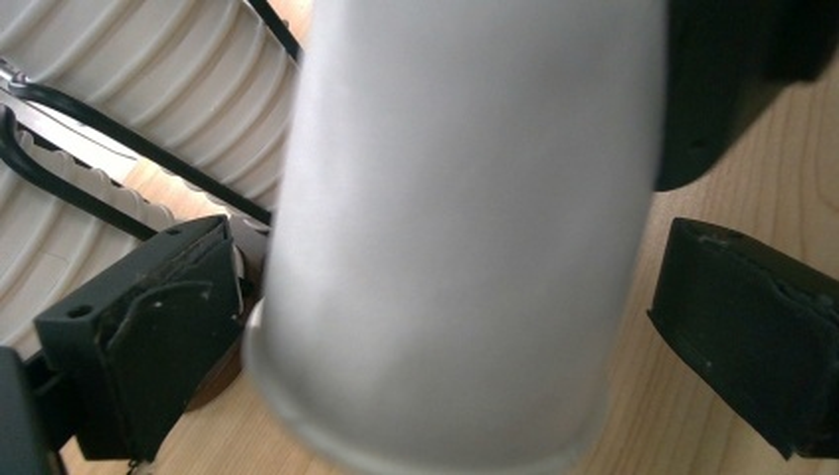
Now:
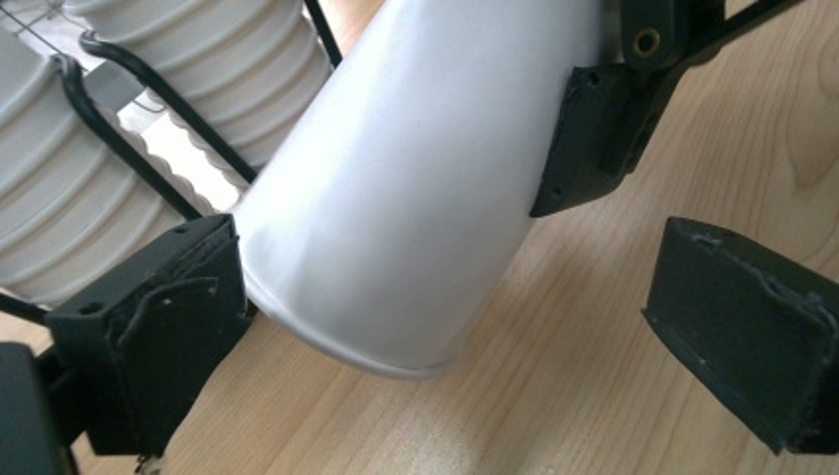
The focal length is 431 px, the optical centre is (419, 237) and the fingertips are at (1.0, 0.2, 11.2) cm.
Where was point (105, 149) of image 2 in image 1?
[57, 200]
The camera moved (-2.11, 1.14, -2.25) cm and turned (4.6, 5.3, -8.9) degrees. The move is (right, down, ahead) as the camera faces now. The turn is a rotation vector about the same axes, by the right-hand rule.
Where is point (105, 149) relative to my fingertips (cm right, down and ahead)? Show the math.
In image 1: (57, 200)
Lens distortion: small
With the camera's turn undone = (57, 200) rotated by (-4.6, -5.3, 8.9) degrees = (-4, 170)
Disparity in x = -4 - 105 = -109 px
Pixels from centre = -4 - 419 = -423 px
Depth = (focal length * move right - pixels from centre * move ahead) / disparity = (431 * (-2.11) - (-423) * (-2.25)) / (-109) = (-909.41 - 951.75) / (-109) = -1861.16 / (-109) = 17.1 cm
Right of the camera = (x - centre x) * depth / focal length = (105 - 419) * 17.1 / 431 = -12.5 cm
Down from the camera = (y - centre y) * depth / focal length = (149 - 237) * 17.1 / 431 = -3.5 cm
From the fingertips = (right, down, depth) - fingertips = (-12.5, -3.5, 17.1) - (1.0, 0.2, 11.2) = (-13.5, -3.7, 5.9) cm
Between the fingers? no
